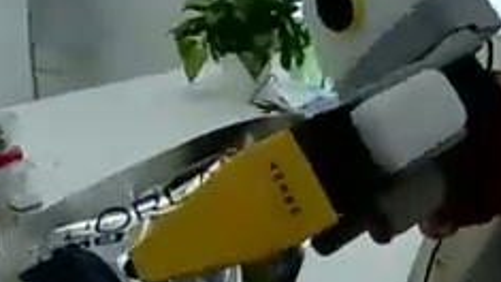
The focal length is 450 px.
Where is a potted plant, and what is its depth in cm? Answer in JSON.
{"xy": [241, 20], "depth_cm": 107.8}
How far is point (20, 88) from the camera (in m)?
2.853
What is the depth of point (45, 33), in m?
3.496
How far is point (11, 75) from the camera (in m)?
2.780
